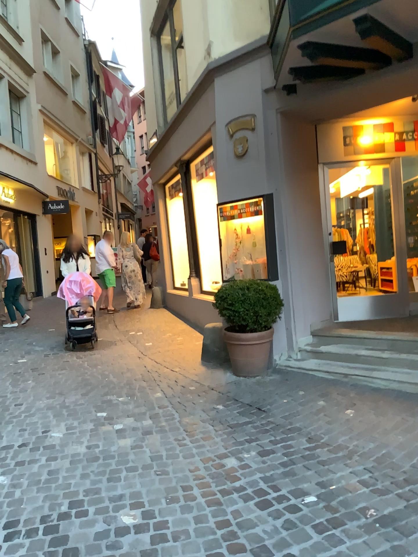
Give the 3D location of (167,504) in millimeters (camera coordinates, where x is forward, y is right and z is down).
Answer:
(2492, -218, 1251)

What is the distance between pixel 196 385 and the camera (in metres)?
4.63

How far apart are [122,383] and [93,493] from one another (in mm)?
2159

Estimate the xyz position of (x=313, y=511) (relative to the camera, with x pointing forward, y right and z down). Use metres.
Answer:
(2.38, 0.54, 1.23)

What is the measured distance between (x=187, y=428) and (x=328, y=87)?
343 centimetres

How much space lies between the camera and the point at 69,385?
472cm

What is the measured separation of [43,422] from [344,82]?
160 inches

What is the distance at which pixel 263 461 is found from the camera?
2945 millimetres

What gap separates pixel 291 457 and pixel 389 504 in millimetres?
707

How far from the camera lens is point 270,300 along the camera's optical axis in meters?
4.73

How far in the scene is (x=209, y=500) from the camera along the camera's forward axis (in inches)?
99.2

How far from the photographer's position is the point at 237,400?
4.13 meters

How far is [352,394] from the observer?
413 cm

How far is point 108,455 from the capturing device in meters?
3.12

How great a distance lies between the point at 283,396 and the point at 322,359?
3.06ft

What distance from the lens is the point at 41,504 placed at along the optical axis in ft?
8.32

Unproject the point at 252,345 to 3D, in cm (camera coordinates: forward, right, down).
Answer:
(473, 45, 75)
